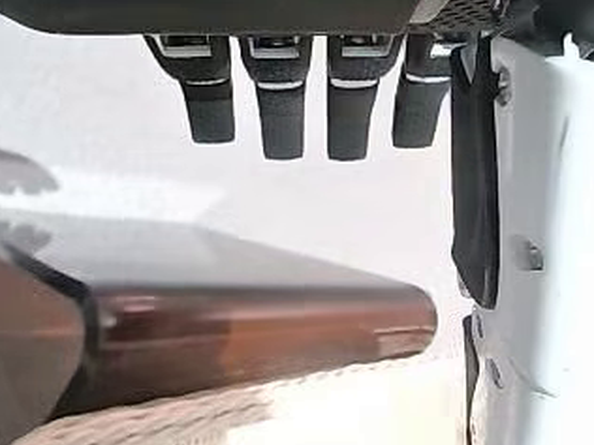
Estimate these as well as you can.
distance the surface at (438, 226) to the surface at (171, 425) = 0.83 metres
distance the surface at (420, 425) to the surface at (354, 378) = 0.14 metres
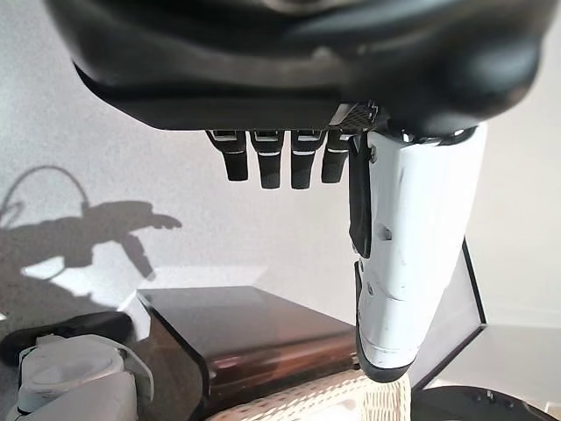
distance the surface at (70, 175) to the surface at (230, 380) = 0.50 metres
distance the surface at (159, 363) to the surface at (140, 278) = 0.17 metres
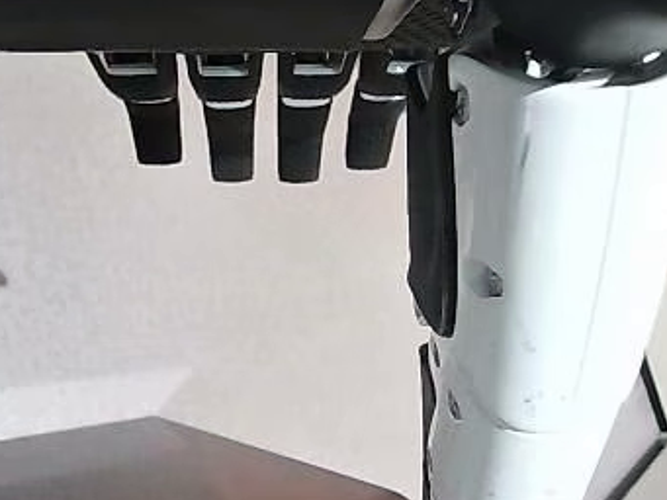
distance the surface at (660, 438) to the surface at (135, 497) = 1.60 metres
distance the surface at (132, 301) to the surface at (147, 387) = 0.10 metres
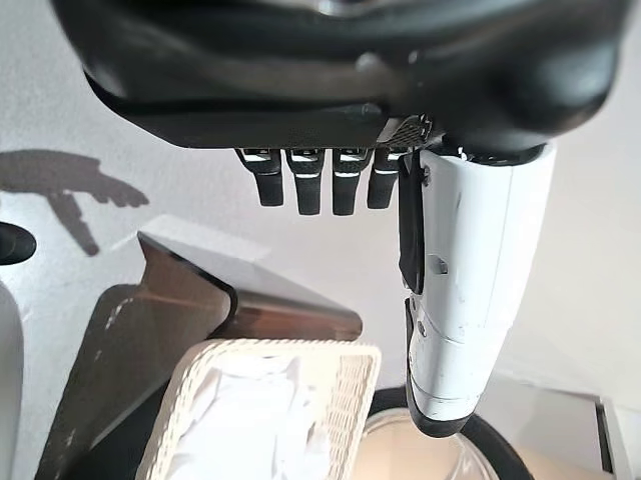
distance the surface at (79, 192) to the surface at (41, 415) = 0.36 metres
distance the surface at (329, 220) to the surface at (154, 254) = 0.53 metres
